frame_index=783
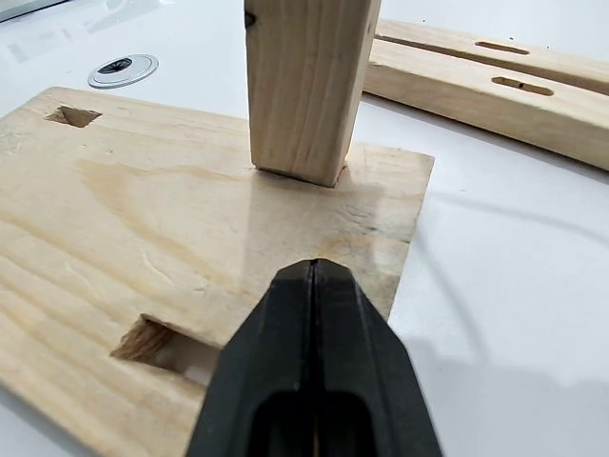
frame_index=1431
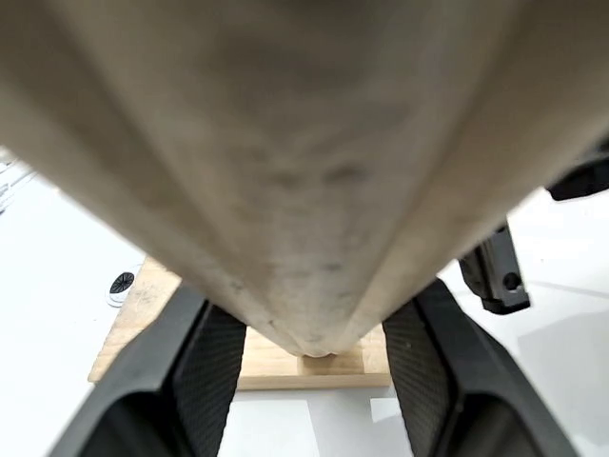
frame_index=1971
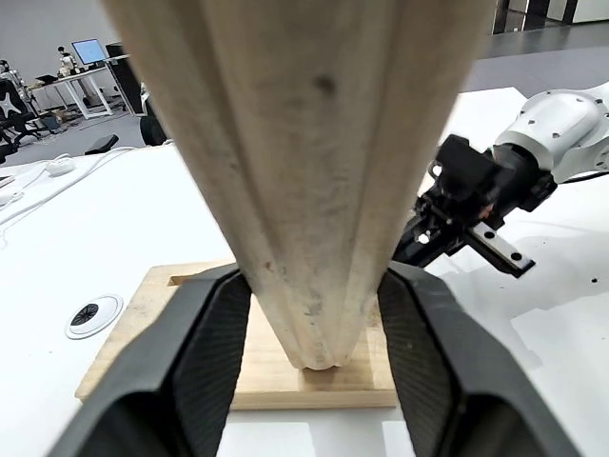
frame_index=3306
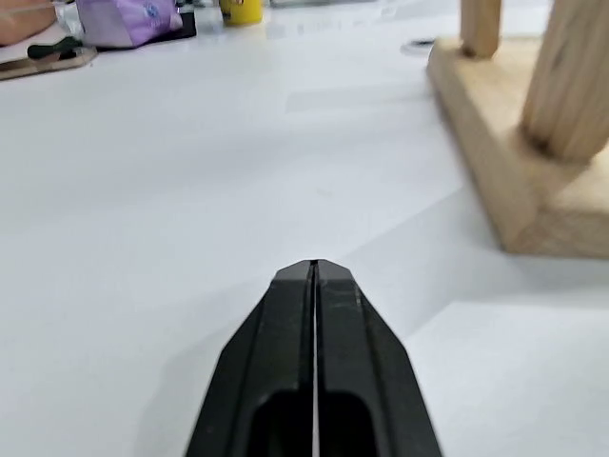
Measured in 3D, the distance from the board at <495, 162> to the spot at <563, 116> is 2.8 cm.
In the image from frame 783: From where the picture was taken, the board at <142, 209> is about 11.7 cm away.
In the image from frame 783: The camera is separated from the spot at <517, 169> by 14.7 cm.
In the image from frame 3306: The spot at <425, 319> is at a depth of 9.9 cm.
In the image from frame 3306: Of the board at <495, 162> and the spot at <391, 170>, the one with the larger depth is the spot at <391, 170>.
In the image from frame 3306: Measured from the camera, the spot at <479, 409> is 8.0 cm away.
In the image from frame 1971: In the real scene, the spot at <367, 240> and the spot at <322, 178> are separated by 2.1 cm, point to point.
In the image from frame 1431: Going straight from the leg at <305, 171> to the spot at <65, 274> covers 36.2 cm.
